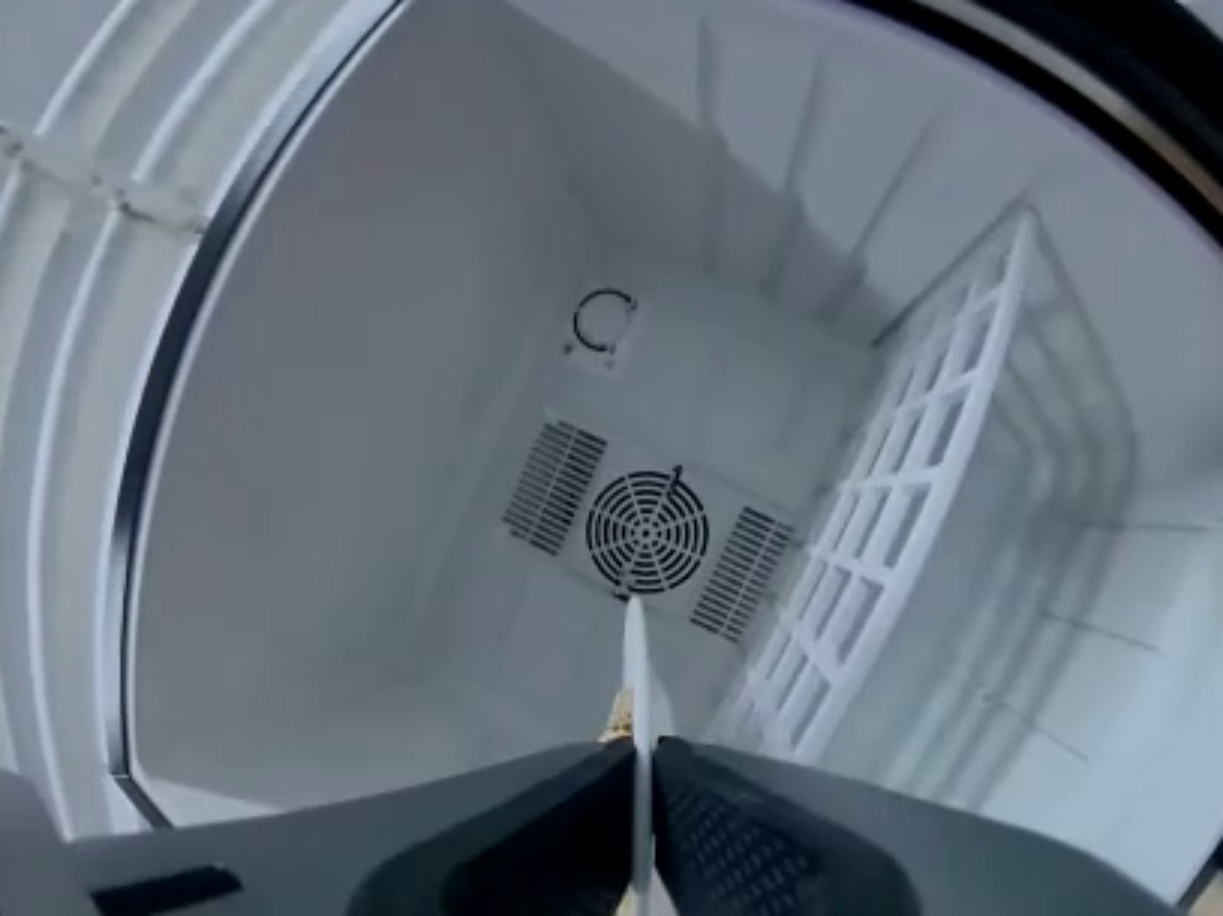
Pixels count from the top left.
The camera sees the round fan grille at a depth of 30 cm.
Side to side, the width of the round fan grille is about 8 cm.
